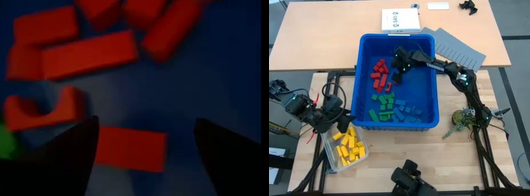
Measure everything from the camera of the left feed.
### If the end effector travels 0.06 metres straight along where it's pointed, does it stop short of the red brick at [129, 148]? Return a boolean.
false

### Please state the horizontal and vertical adjustment that aligns the gripper's axis with the red brick at [129, 148]. Reply in plain English.
0.008 metres left and 0.037 metres down to line up with the red brick at [129, 148].

